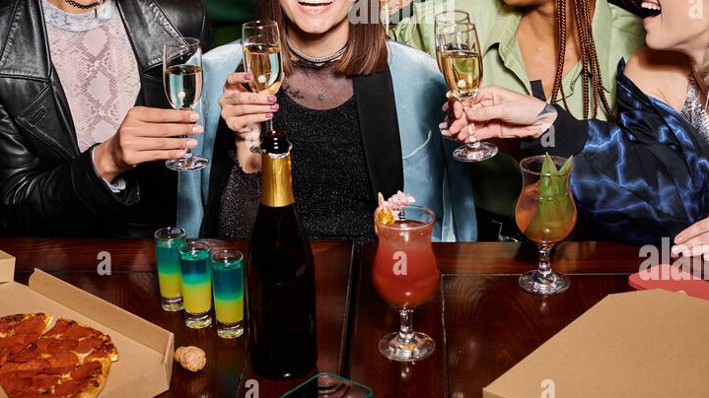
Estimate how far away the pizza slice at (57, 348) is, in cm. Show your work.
Edges: (0, 359), (117, 356)
Real size ≈ 15.3 cm
Size in pixels = √((117 − 0)² + (359 − 356)²) = 117 px
Focal length ≈ 1030 px
Depth = focal length × real size / size in pixels = 1030 × 15.3 / 117 = 134.7 cm
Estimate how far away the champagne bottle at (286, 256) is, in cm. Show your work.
Edges: (273, 132), (286, 379)
Real size ≈ 32.8 cm
Size in pixels = √((286 − 273)² + (379 − 132)²) = 247 px
Depth = focal length × real size / size in pixels = 1030 × 32.8 / 247 = 136.8 cm
